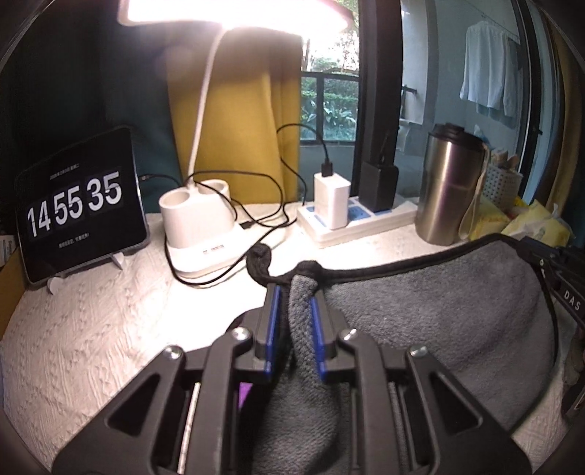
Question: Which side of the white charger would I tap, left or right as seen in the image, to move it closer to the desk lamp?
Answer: right

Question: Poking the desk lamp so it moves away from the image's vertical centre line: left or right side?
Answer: right

